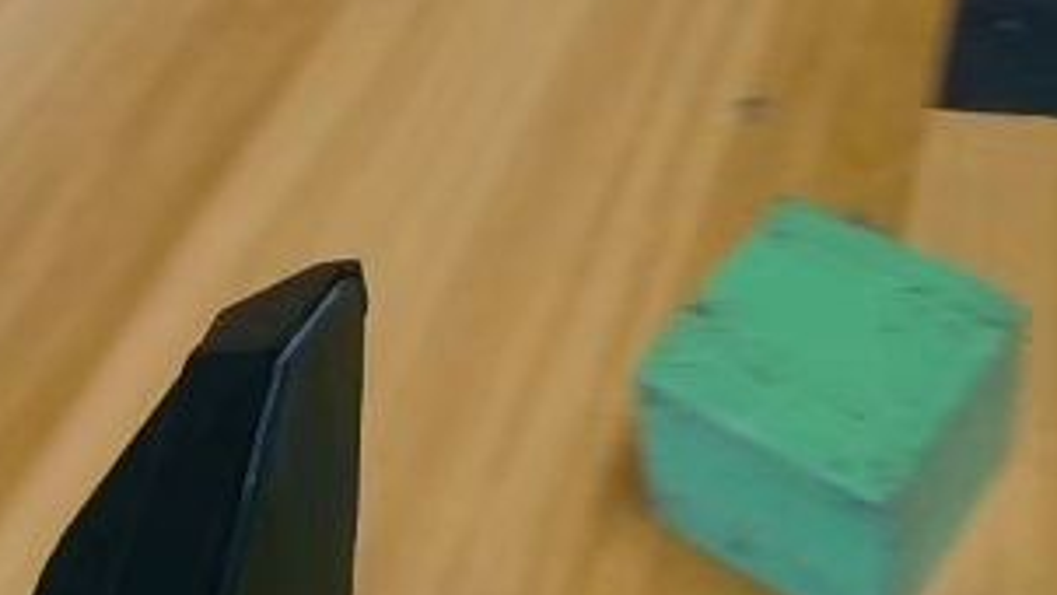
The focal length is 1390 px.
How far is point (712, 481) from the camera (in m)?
0.195
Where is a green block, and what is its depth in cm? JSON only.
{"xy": [827, 414], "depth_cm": 18.0}
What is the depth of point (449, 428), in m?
0.233
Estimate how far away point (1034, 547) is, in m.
0.205
